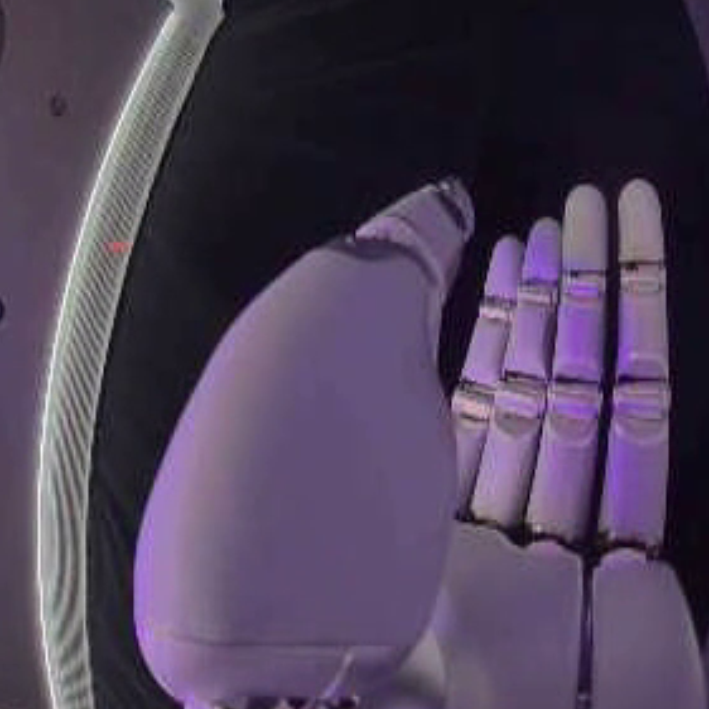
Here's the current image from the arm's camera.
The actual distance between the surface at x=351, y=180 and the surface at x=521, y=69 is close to 41.2 cm.
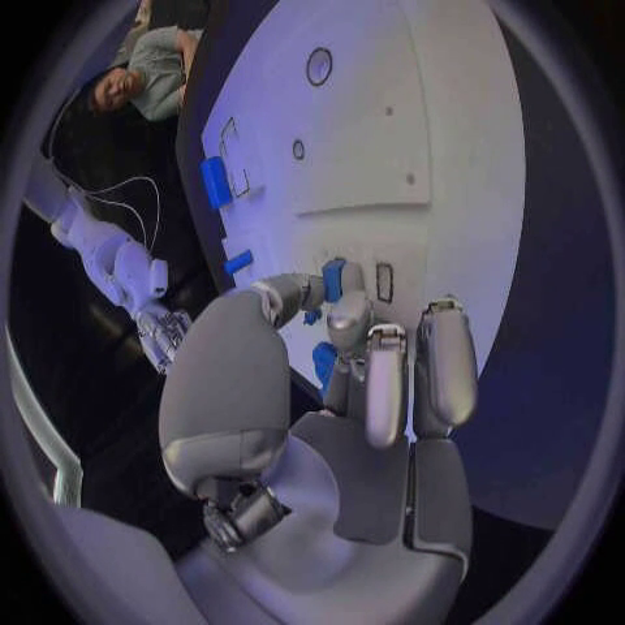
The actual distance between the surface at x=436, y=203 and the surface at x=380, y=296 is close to 6.2 cm.
